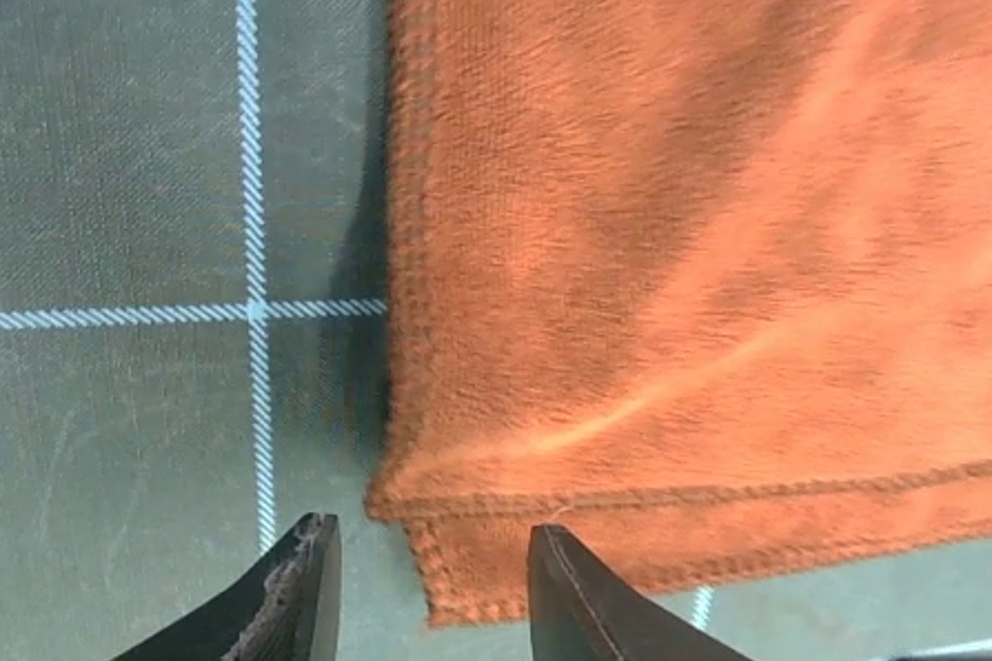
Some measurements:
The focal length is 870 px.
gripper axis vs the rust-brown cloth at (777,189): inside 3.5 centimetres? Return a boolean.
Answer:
False
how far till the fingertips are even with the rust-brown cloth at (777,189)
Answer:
6.7 centimetres
